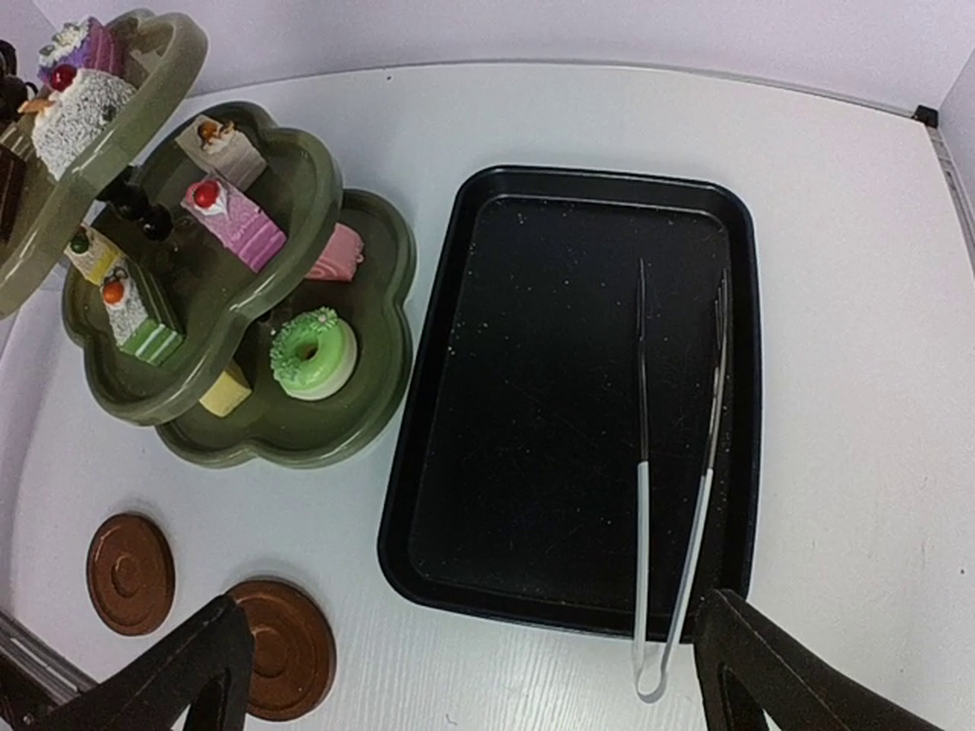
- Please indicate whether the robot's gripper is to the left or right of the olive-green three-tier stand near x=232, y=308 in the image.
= right
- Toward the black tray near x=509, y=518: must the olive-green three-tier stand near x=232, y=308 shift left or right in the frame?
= right
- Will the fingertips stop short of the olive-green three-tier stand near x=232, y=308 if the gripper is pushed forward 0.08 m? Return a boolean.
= true
